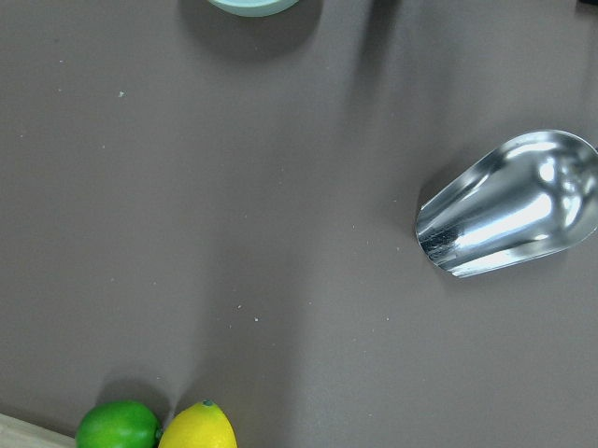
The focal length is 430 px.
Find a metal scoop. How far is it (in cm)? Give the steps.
Position in the image: (509, 206)
Edges: (495, 149), (525, 261)
Span in the image = sqrt((525 - 495)^2 + (261 - 149)^2) = 116 px
True span ≈ 9.5 cm
Distance = focal length * true span / span in the image = 430 * 9.5 / 116 = 35.2 cm
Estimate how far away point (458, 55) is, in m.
0.377
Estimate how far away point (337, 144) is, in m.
0.385
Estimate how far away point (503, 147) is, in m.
0.351
